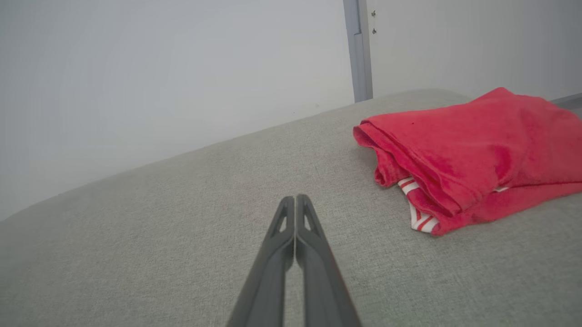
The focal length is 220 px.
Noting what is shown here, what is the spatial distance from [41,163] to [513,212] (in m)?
1.000

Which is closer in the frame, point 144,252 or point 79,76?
point 144,252

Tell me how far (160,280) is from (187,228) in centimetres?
5.9

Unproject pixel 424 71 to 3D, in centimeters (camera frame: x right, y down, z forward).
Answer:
(38.4, -26.4, 63.5)

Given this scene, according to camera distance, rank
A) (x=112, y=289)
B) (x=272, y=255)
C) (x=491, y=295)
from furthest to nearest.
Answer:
1. (x=112, y=289)
2. (x=491, y=295)
3. (x=272, y=255)

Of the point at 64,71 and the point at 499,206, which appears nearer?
the point at 499,206

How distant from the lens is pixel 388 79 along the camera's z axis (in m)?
0.633

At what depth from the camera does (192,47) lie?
0.510m

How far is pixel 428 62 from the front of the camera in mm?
620

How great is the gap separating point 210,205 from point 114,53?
0.479m

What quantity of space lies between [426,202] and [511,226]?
0.063m

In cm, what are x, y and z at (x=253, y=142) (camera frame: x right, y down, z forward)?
(-6.7, -3.8, 40.1)

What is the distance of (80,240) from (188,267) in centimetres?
20.1

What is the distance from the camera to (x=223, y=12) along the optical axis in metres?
0.482

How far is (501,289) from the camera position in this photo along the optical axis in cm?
14.4

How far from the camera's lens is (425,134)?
220 millimetres

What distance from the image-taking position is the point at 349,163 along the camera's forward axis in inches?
11.08

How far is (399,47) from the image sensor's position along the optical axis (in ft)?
1.933

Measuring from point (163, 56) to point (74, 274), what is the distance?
18.28 inches

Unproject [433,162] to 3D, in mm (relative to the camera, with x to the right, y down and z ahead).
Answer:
(126, -1, 197)

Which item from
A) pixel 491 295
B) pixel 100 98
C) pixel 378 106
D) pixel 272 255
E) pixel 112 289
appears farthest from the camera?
pixel 100 98

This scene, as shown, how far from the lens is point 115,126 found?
58.4 cm

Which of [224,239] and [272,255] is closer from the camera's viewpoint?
[272,255]
